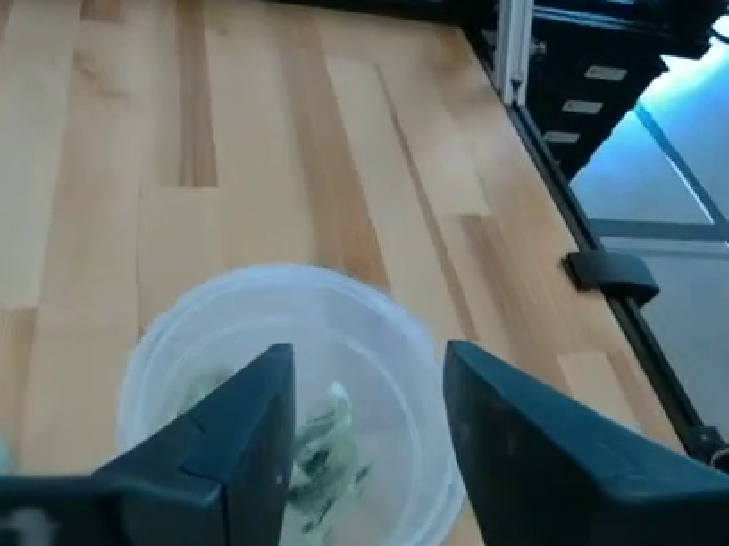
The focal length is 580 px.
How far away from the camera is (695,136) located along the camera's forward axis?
7.171 feet

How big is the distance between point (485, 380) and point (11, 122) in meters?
0.336

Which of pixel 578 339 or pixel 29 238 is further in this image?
pixel 578 339

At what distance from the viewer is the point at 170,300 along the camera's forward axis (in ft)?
0.915

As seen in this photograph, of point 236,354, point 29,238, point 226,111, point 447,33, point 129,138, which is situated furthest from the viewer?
point 447,33

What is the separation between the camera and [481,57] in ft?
1.658

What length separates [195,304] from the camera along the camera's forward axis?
7.27 inches

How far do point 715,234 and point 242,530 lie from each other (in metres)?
2.172

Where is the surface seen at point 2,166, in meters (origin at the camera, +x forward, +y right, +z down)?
(0.298, -0.196, -0.058)

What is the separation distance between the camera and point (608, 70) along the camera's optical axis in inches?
23.55

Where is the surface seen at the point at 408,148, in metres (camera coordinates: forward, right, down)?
(0.406, 0.030, -0.086)

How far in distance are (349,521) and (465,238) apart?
0.716 feet

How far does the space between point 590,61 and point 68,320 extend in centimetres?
54.0

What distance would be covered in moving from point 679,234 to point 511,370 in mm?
2013

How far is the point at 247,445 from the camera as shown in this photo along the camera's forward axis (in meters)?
0.066

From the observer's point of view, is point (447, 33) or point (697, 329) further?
point (697, 329)

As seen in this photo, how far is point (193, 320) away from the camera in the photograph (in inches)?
7.31

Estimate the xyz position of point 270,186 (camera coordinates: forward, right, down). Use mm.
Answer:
(345, -57, -52)

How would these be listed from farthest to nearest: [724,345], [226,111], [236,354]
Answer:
1. [724,345]
2. [226,111]
3. [236,354]

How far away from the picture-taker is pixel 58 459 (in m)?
0.222

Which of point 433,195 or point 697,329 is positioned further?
point 697,329

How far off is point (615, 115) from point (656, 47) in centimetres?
8.0

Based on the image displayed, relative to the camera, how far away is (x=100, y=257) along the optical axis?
282mm
